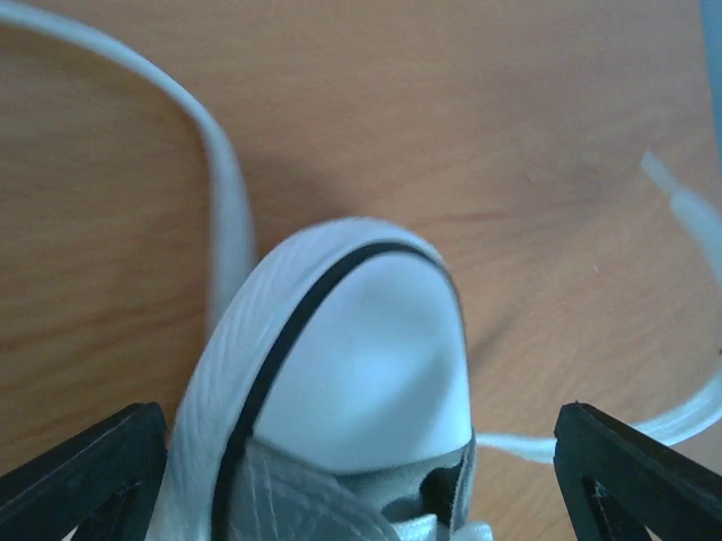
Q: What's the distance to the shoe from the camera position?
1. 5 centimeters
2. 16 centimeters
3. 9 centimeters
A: 3
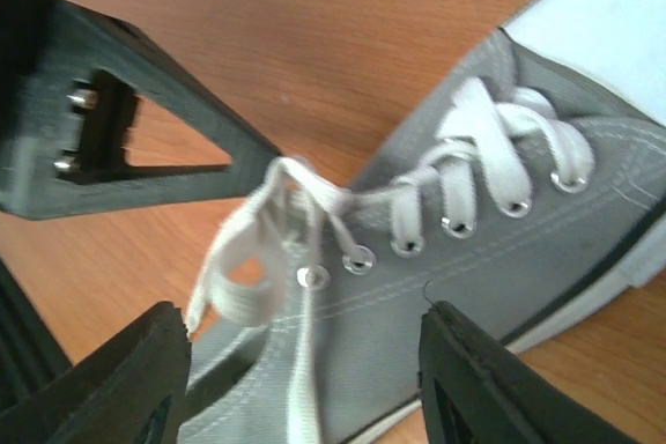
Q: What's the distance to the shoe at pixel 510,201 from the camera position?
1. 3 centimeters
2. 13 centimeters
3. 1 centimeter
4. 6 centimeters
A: 2
